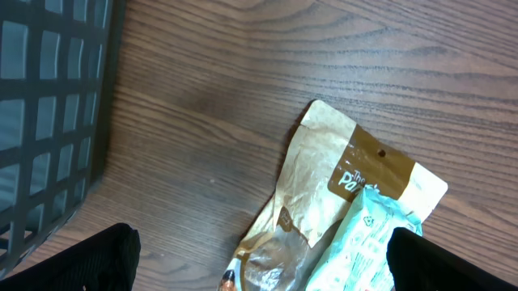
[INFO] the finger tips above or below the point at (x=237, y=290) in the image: above
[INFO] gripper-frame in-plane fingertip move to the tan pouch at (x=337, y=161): 6.6cm to the right, 3.7cm down
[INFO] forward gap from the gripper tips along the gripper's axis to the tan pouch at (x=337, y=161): 12.3cm
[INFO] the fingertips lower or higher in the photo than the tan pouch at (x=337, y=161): lower
